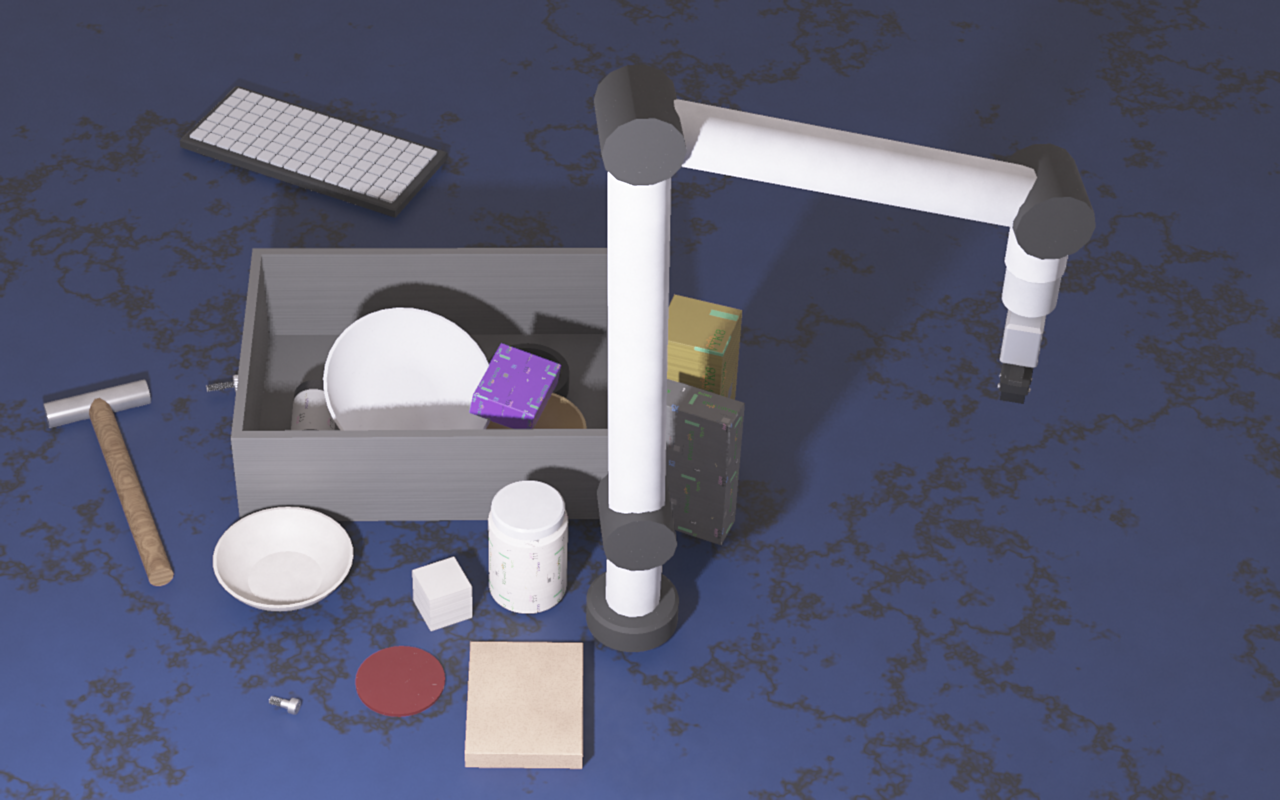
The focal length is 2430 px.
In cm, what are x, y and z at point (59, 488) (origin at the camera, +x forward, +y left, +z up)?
(254.8, 60.8, -9.3)

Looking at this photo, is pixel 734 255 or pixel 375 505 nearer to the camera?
pixel 375 505

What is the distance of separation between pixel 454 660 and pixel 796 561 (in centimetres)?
37.3

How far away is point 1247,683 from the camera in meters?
2.405

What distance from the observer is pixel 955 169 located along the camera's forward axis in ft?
6.804

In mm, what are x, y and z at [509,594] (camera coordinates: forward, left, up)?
(2421, 130, -194)

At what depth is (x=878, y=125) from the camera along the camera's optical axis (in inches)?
120.78

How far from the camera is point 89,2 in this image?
321.0 centimetres

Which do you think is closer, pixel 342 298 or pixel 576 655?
pixel 576 655

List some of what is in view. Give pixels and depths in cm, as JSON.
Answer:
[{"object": "keyboard", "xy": [314, 151], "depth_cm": 296.5}, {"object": "jar", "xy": [528, 547], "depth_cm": 236.9}]

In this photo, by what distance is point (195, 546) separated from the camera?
98.16 inches

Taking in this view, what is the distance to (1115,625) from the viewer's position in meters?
2.456

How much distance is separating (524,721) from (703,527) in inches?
12.55

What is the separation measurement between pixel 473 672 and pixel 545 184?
801 mm

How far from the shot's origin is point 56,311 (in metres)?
2.754

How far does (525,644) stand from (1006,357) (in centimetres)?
55.4

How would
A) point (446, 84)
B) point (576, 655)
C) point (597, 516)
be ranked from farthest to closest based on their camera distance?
1. point (446, 84)
2. point (597, 516)
3. point (576, 655)

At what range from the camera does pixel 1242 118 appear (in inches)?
122.26
